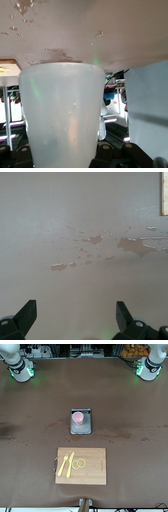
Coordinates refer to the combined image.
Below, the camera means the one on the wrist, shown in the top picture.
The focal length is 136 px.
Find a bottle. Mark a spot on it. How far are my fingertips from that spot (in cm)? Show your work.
Where the fingertips would meet: pixel (69, 133), depth: about 16.4 cm
Bottle: pixel (62, 116), depth: about 10.7 cm
Ahead = object depth - fingertip depth = 10.7 - 16.4 = -5.7 cm
Right of the fingertips: about -0.2 cm
Down from the fingertips: about -3.5 cm
Straight-line distance = sqrt(ahead^2 + right^2 + down^2) = sqrt((-5.7)^2 + (-0.2)^2 + (-3.5)^2) = 6.7 cm
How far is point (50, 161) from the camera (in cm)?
10.9
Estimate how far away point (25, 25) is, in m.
0.28
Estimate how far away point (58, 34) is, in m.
0.33
